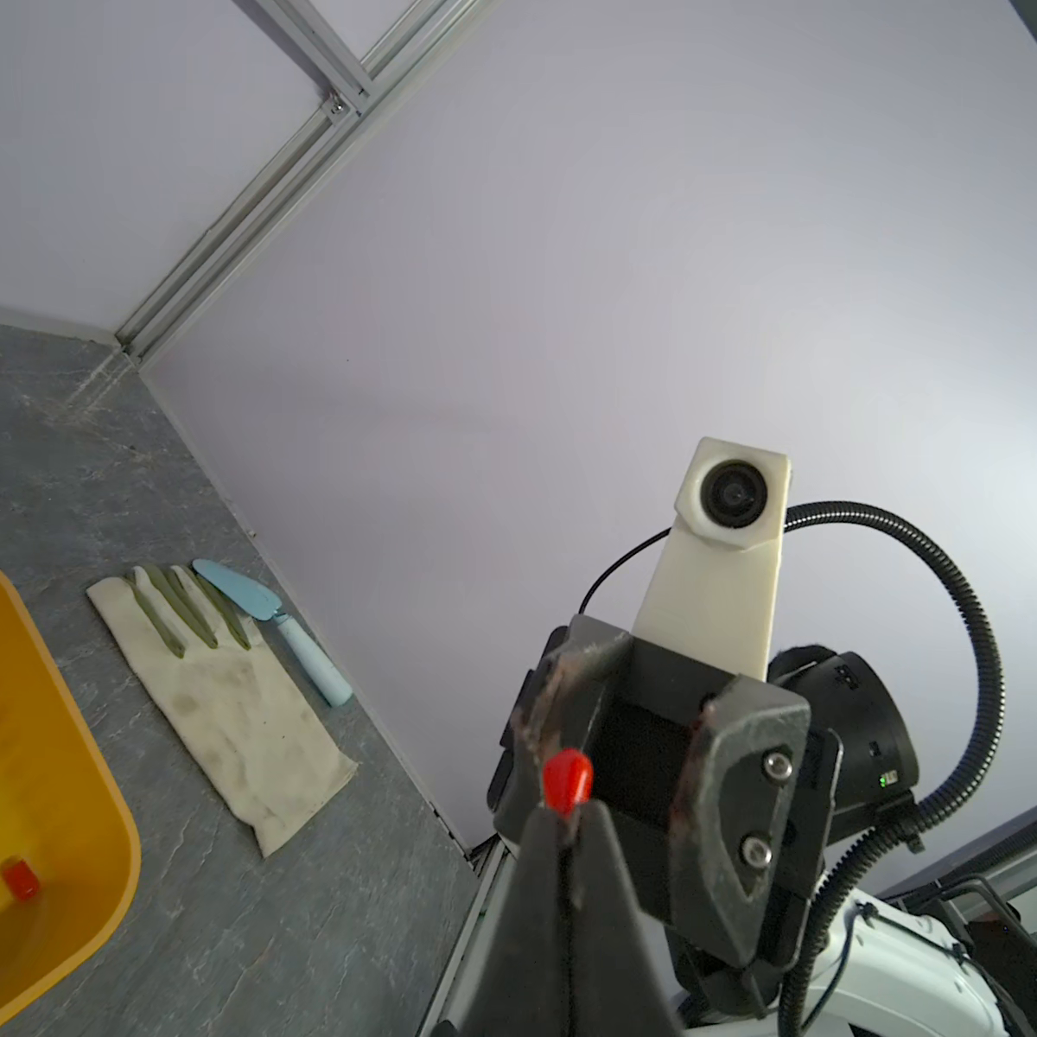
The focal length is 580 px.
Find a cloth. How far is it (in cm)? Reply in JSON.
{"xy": [214, 678], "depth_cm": 50.3}
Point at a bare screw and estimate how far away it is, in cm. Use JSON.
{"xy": [756, 851], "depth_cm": 13.0}
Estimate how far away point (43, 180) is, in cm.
51.4
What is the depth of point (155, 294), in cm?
69.2
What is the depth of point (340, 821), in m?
0.54
